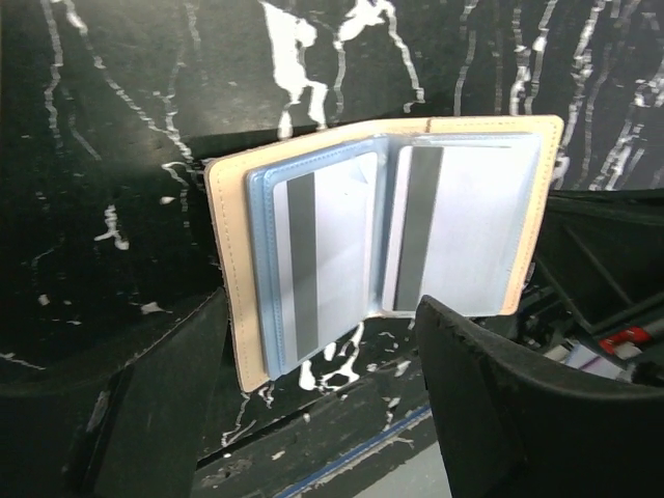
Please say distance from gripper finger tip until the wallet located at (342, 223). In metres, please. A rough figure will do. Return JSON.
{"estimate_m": 0.04}
